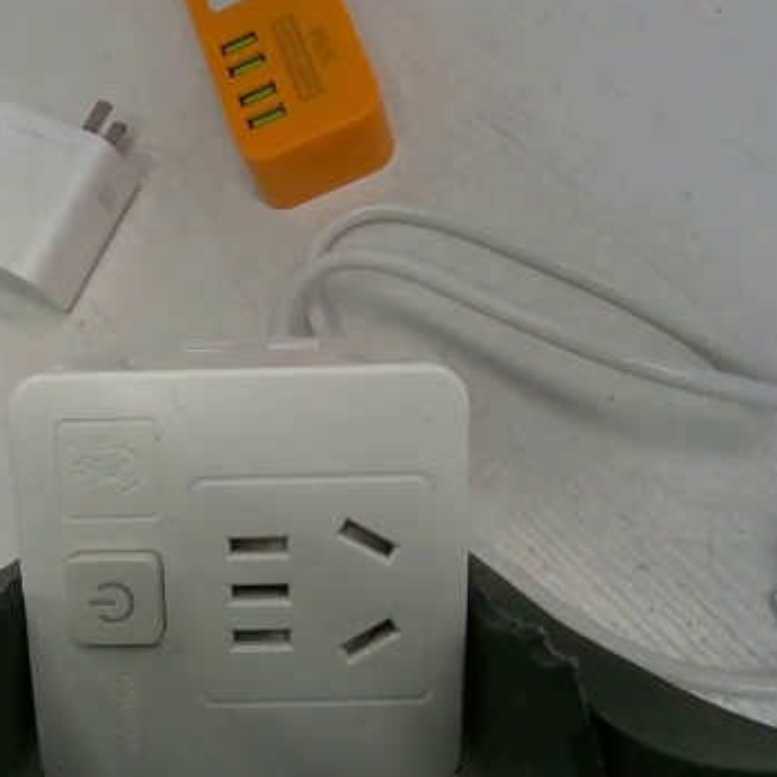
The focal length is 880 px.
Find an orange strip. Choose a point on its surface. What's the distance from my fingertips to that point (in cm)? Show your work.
Where the fingertips would meet: pixel (257, 569), depth ≈ 14.9 cm
Orange strip: pixel (277, 47), depth ≈ 28.2 cm
Forward = object depth - fingertip depth = 28.2 - 14.9 = 13.3 cm
Right of the fingertips ≈ 0.1 cm
Down from the fingertips ≈ -15.5 cm
Straight-line distance = sqrt(forward^2 + right^2 + down^2) = sqrt(13.3^2 + 0.1^2 + (-15.5)^2) = 20.4 cm
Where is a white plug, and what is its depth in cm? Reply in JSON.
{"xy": [38, 203], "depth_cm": 29.2}
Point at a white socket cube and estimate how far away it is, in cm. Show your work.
Position in the image: (241, 459)
Edges: (23, 573), (466, 565)
Apparent size = sqrt((466 - 23)^2 + (573 - 565)^2) = 443 px
True size ≈ 5.7 cm
Distance = focal length * true size / apparent size = 880 * 5.7 / 443 = 11.3 cm
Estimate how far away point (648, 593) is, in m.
0.247
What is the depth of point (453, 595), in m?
0.114
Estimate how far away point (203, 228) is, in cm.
31.0
